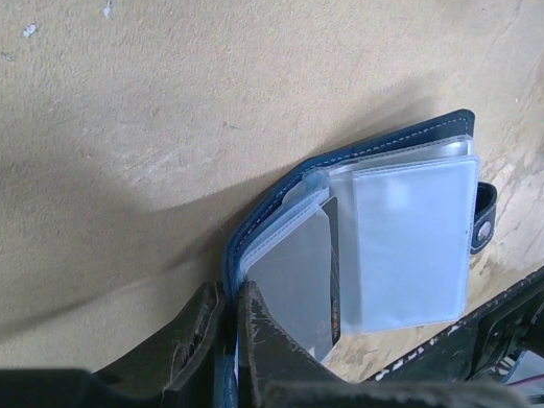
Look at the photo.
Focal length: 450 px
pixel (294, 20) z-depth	15.3 cm
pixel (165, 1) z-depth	12.3 cm
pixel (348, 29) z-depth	17.0 cm
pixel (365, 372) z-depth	29.2 cm
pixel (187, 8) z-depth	12.8 cm
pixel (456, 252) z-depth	19.7 cm
